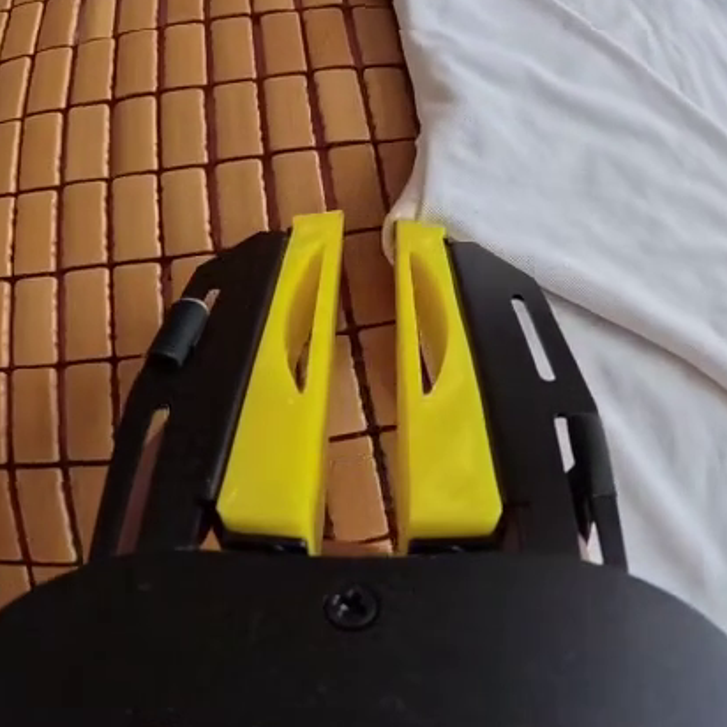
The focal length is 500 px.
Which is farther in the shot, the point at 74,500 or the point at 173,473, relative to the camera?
the point at 74,500

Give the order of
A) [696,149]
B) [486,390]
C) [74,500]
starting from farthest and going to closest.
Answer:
[696,149]
[74,500]
[486,390]

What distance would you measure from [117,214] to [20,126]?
7.3 centimetres

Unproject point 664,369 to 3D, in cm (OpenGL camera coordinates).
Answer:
(13.0, -1.0, -19.5)

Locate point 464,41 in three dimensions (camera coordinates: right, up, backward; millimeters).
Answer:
(48, 144, -190)

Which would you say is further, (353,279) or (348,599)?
(353,279)

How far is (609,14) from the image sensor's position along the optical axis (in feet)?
0.683

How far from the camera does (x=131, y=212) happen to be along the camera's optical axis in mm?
180

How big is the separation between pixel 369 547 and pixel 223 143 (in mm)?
167

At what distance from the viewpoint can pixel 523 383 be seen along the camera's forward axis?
0.273ft

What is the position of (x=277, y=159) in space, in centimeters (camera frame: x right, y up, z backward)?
(-3.5, 8.1, -18.6)

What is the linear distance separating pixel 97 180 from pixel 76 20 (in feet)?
0.316

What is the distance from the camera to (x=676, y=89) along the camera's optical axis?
21.0 centimetres

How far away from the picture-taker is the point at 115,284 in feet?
0.583

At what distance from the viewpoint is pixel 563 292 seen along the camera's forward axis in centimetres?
19.1

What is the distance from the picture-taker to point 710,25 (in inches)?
8.56

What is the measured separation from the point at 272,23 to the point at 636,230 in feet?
0.643

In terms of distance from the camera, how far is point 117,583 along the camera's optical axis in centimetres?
5.6

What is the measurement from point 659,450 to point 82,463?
0.749 feet

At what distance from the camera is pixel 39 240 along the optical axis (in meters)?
0.175

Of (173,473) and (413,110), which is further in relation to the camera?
(413,110)

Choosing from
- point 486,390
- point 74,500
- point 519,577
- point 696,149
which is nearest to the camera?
point 519,577

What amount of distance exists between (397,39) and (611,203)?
0.126 m
